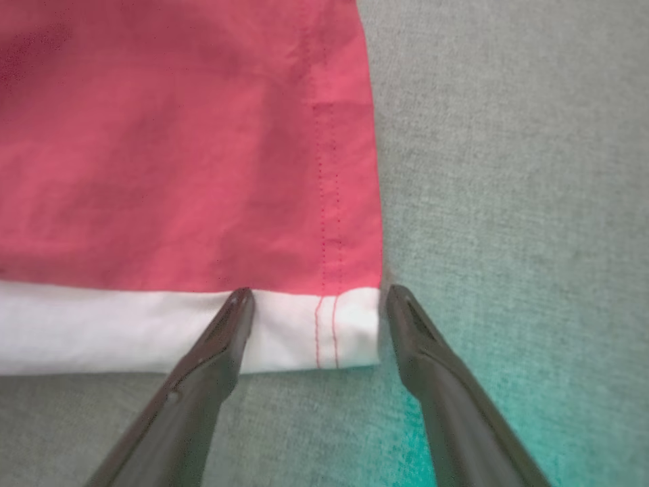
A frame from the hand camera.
<question>What's the camera depth reading for pixel 309,294?</question>
<answer>Pixel 309,294 sits about 10.1 centimeters away.</answer>
<question>Is pixel 218,329 located more distant from the camera compared to pixel 610,70? Yes or no?</question>
<answer>No.</answer>
<question>Estimate the real-world distance between pixel 487,210 and the garment at 118,168.</question>
<answer>It comes to 11.7 centimeters.</answer>
<question>Camera distance of the garment at 118,168?</question>
<answer>Estimated at 9.6 centimeters.</answer>
